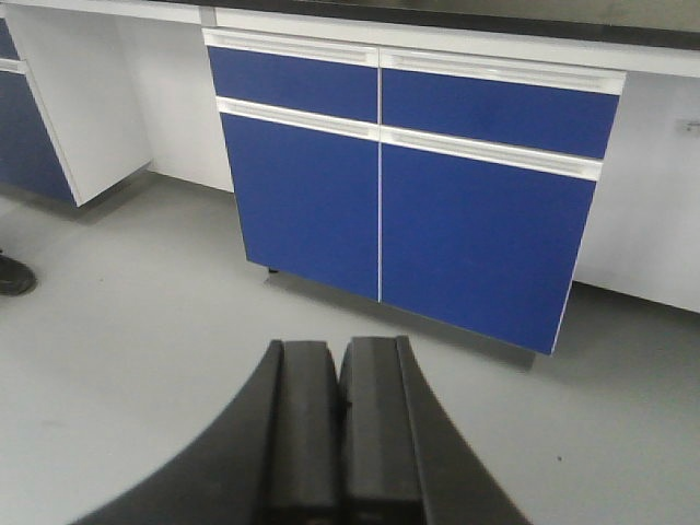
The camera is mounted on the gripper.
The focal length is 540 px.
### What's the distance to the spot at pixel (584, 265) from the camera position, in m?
1.375 meters

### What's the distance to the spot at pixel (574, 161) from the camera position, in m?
0.890 meters

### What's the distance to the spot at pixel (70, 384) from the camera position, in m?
1.230 meters

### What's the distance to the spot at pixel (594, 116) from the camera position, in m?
0.837 meters

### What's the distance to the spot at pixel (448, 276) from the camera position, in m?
1.151 meters

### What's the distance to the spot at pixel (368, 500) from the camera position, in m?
0.073 meters

